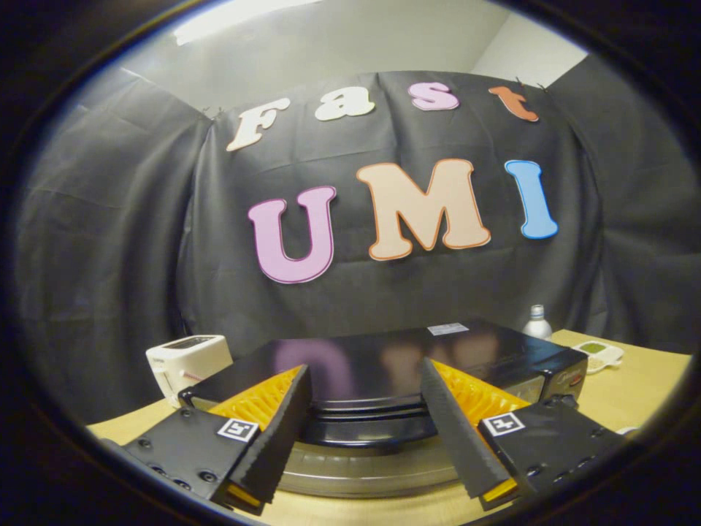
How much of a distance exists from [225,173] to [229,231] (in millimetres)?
295

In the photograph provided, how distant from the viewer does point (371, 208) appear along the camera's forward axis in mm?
661

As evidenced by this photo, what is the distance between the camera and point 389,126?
67.6 cm

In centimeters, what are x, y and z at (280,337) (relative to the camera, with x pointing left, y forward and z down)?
(22.1, 68.3, 26.1)

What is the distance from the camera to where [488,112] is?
2.043 ft

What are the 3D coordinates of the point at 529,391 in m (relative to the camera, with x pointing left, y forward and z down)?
(-0.129, 0.112, 0.108)

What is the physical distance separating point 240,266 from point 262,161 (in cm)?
44.3

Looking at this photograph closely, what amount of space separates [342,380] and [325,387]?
0.02m

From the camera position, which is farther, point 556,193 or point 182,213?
point 182,213

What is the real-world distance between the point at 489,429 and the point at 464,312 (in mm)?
615

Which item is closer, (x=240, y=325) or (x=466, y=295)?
(x=466, y=295)

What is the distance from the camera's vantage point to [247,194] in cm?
75.6

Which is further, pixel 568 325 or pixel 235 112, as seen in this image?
pixel 235 112

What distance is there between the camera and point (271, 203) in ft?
2.38

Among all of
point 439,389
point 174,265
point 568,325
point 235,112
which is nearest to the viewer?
point 439,389

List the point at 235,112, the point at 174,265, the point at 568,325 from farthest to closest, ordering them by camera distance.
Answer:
the point at 235,112 → the point at 174,265 → the point at 568,325

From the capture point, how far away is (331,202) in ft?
2.25

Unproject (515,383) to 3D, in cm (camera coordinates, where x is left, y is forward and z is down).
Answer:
(-11.2, 11.5, 9.6)

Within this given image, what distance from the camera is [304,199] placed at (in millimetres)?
705

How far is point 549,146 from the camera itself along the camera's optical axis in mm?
570

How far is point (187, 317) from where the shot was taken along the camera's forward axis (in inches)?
28.40

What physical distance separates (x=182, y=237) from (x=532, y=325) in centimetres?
110.1

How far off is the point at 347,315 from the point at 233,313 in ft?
1.27
